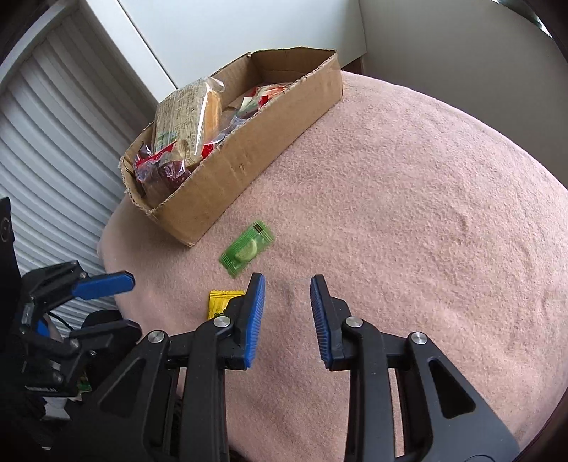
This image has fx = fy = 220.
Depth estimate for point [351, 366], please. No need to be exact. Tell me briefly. 63 mm or so.
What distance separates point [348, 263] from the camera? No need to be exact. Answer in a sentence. The depth is 148 mm.
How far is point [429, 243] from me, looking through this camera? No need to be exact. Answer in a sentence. Point [429, 243] sits about 136 mm away.
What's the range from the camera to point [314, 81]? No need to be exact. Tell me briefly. Maybe 189 mm.
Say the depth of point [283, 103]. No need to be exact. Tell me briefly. 182 mm or so.
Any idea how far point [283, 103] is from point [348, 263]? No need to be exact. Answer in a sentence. It comes to 152 mm.
